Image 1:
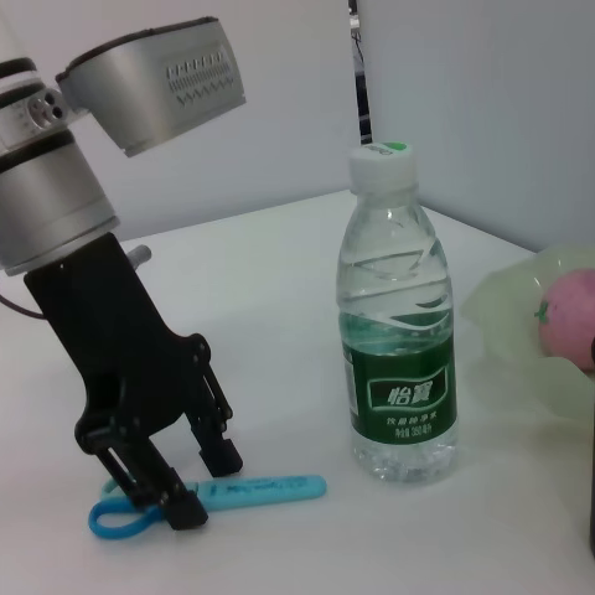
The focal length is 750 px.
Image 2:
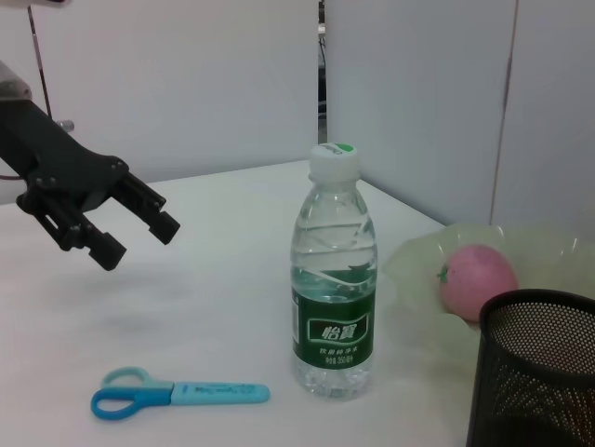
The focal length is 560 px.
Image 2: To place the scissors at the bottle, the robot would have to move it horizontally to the right in the image.
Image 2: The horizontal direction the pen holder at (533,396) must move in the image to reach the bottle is left.
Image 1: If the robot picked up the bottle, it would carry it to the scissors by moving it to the left in the frame.
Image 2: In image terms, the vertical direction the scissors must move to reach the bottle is up.
